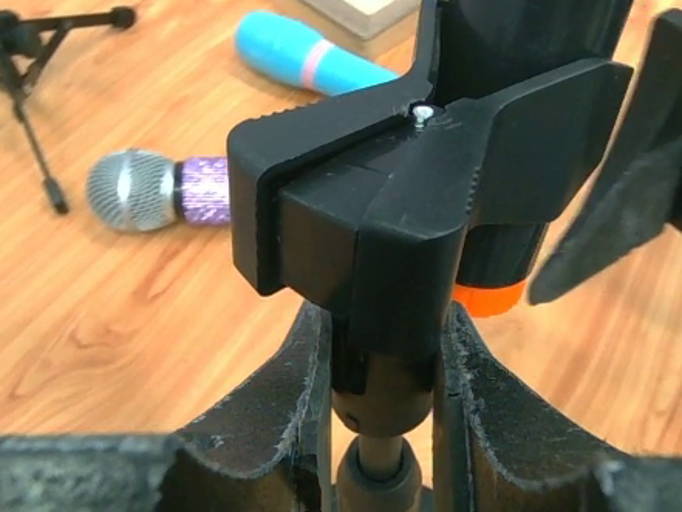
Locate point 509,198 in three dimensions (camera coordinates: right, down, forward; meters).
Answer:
(0.031, -0.011, 0.121)

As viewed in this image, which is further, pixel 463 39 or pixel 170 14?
pixel 170 14

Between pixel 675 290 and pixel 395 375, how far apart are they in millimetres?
357

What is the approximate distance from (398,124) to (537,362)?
29.7 cm

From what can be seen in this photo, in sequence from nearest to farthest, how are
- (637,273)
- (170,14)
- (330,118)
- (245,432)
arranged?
(245,432), (330,118), (637,273), (170,14)

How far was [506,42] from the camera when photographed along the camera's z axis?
11.6 centimetres

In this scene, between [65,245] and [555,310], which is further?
[65,245]

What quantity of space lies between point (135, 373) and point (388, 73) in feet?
0.83

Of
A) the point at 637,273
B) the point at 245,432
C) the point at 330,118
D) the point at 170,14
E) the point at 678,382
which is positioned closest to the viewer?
the point at 245,432

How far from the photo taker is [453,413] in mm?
87

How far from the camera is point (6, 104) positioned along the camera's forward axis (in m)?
0.50

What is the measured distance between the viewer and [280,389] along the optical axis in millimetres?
93

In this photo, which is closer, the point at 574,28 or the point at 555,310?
the point at 574,28

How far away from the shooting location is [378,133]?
0.344 feet

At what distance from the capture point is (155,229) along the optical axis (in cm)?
43.0

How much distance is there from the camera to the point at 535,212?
0.13 m

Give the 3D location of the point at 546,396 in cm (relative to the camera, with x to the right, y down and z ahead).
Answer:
(11.3, 7.7, 36.1)

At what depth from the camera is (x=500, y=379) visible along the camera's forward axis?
9.7 centimetres

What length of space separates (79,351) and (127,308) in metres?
0.03

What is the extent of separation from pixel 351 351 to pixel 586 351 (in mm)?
304

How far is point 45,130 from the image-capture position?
1.578 feet

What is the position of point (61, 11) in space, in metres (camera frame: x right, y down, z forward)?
(-0.226, -0.199, 0.556)

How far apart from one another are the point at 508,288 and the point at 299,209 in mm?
72
